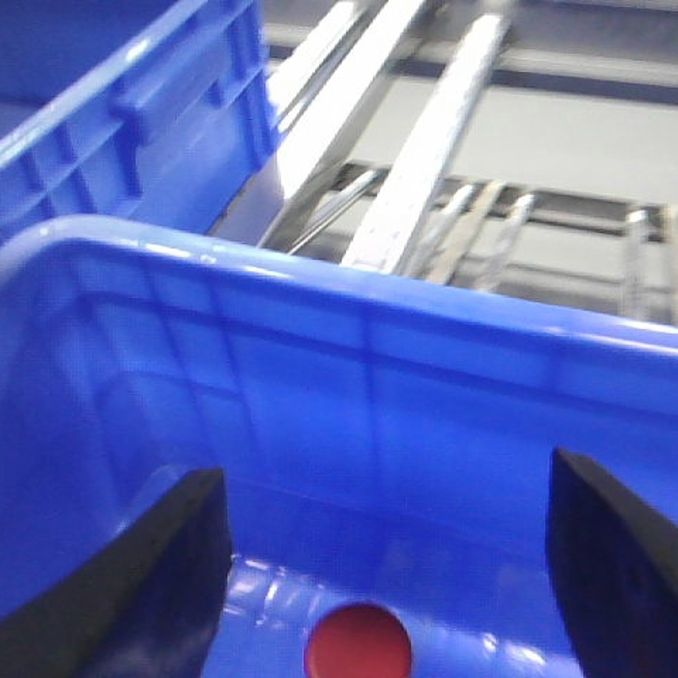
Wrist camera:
Distance from the fingertips to the blue crate near (382,415): 16.7 centimeters.
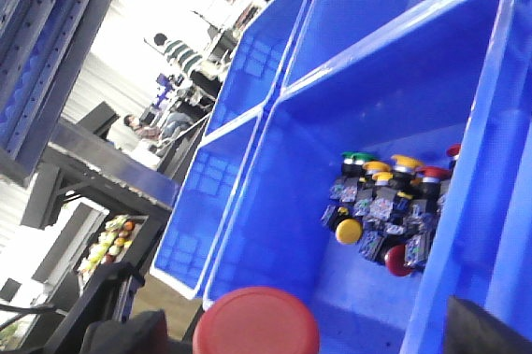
Distance from the fingertips to the blue crate near (445,88): 43.0 centimeters.
